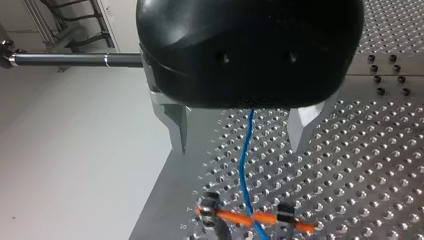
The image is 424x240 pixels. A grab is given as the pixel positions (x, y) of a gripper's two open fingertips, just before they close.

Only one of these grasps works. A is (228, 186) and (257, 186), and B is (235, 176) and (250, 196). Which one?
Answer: A

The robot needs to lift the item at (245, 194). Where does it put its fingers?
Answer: [[229, 188], [258, 188]]

